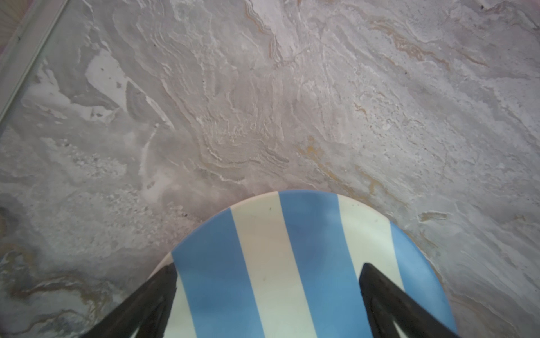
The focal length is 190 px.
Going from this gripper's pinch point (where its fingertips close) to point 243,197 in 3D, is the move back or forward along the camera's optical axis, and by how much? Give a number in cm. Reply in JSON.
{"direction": "forward", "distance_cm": 2.6}

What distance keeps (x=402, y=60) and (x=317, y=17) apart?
0.247ft

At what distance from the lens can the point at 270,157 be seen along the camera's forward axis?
0.126 meters

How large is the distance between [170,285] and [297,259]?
0.228 ft

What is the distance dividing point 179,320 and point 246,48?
159 mm

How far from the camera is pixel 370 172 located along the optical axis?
0.445ft

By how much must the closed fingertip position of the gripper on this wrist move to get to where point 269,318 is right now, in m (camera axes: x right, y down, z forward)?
(0.002, 0.033, 0.017)

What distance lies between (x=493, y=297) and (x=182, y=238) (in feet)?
0.731

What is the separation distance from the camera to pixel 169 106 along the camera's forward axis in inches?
4.72

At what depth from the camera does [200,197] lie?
0.116m

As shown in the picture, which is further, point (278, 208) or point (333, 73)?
point (333, 73)

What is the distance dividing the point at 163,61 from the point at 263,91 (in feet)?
0.220

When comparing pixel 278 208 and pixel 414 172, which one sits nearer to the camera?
pixel 278 208

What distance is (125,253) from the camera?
0.107m

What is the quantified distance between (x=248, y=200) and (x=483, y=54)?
23.2cm

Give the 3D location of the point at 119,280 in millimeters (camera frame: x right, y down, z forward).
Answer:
(-83, 60, 105)

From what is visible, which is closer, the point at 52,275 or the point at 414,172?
the point at 52,275

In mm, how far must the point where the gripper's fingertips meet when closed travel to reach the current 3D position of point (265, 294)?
27

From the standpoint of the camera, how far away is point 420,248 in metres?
0.135

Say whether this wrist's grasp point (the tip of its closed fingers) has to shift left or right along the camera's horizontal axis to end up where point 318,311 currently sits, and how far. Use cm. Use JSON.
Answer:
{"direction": "right", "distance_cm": 3.2}

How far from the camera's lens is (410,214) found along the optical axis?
0.137 metres

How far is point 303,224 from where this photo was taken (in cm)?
11.7

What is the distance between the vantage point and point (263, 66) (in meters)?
0.132

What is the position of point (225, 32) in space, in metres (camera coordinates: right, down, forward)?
(-0.029, -0.086, 0.131)

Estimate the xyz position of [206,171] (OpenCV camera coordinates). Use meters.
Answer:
(-0.039, 0.003, 0.119)
